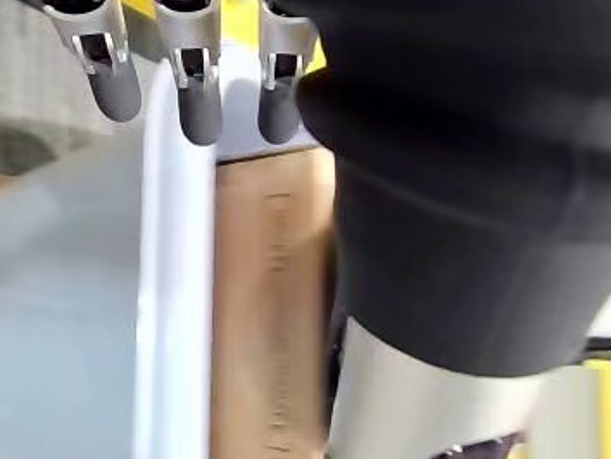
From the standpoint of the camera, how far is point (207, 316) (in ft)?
0.791

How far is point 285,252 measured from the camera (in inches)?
9.24

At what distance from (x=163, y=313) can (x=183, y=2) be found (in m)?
0.152

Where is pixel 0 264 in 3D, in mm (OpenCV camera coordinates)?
(-216, 25, 365)

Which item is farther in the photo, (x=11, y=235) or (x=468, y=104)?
(x=11, y=235)

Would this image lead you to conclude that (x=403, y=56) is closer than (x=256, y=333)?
Yes

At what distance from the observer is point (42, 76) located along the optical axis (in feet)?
2.368

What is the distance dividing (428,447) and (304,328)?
0.387 feet

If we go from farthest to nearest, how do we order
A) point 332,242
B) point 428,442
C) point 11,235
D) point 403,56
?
point 11,235, point 332,242, point 428,442, point 403,56

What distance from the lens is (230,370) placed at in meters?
0.244

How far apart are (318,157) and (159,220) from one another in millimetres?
77

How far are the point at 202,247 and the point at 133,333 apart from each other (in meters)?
0.053

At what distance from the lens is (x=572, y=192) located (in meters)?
0.064

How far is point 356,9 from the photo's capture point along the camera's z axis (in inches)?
2.38

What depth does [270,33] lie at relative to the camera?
5.27 inches

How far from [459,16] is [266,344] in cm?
20.1

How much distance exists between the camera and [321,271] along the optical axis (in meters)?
0.226

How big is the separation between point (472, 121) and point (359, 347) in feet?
0.187

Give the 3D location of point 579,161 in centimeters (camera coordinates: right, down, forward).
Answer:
(3.3, -0.8, 6.2)

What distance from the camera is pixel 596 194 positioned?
0.064m

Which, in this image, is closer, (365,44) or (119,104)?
(365,44)

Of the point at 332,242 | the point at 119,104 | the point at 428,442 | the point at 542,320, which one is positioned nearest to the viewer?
the point at 542,320

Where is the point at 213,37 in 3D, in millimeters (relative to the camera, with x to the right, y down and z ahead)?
(-25, -51, 134)
